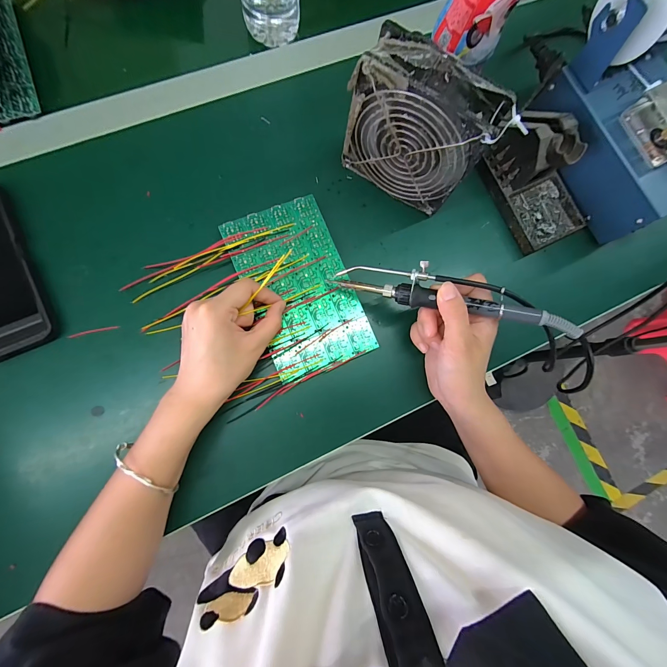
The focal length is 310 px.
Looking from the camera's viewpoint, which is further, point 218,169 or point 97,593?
point 218,169

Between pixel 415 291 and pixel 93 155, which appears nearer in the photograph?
pixel 415 291

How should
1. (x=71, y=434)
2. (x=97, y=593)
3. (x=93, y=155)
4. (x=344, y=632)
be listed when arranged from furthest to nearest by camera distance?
(x=93, y=155), (x=71, y=434), (x=97, y=593), (x=344, y=632)

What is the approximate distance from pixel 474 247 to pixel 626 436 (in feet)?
4.421

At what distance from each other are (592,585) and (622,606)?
0.53 inches

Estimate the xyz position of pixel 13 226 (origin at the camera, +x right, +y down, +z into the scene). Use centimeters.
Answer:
(-30.2, -10.1, 28.9)

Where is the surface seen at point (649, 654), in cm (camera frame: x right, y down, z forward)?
(14.7, 14.9, 14.3)

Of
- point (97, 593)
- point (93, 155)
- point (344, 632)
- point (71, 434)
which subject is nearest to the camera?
point (344, 632)

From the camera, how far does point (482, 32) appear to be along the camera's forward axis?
0.276m

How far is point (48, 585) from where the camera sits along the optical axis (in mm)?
221

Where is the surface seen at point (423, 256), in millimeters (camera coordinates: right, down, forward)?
(102, -86, 344)

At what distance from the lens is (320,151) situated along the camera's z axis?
0.341 m

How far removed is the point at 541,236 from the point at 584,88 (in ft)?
0.455

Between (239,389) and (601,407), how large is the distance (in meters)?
1.443

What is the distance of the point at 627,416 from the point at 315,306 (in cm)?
151.9

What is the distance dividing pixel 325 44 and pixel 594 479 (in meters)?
1.477

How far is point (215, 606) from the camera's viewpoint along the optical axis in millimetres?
195

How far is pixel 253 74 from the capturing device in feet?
1.129

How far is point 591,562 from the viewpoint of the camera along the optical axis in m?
0.197

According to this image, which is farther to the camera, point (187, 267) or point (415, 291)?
point (187, 267)

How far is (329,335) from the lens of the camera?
0.306m

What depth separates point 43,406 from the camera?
28.7cm

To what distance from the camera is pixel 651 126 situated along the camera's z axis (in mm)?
308
